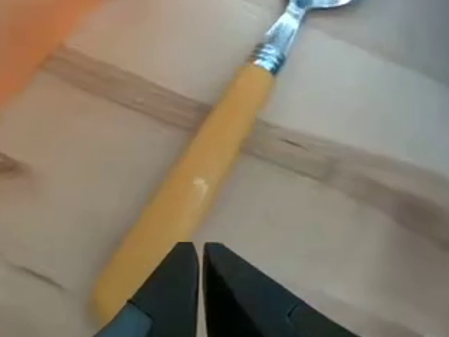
Roughly how long would you say the orange handle is? Use centimetres.
Answer:
10.2 centimeters
The orange handle: how wide? Use centimetres.
Answer:
1.7 centimeters
